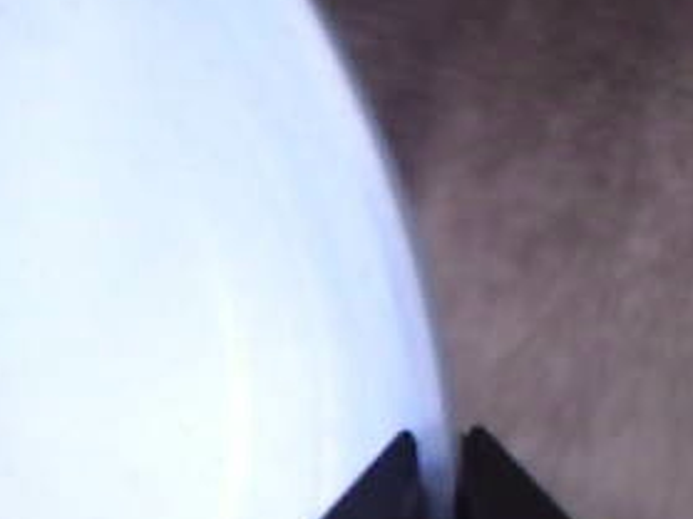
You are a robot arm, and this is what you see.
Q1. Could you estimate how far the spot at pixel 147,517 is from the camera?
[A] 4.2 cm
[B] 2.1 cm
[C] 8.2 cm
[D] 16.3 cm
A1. [D]

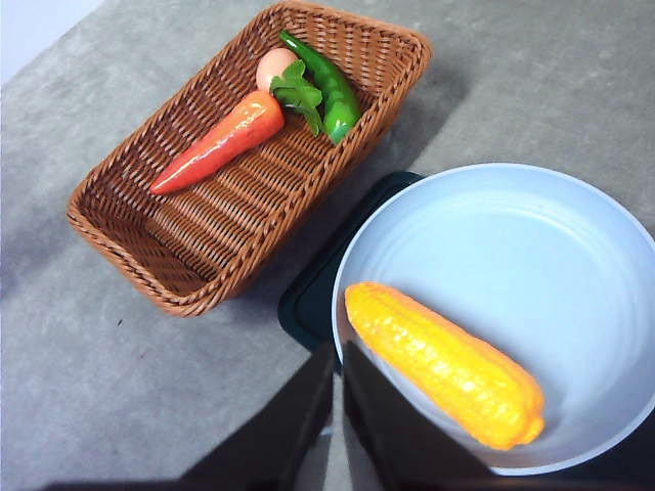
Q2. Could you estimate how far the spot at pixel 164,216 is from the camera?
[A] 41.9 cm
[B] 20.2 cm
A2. [A]

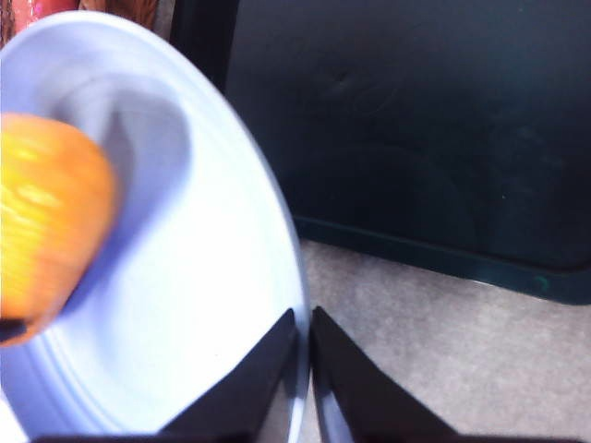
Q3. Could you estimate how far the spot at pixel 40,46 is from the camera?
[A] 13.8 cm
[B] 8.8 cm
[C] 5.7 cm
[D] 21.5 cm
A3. [A]

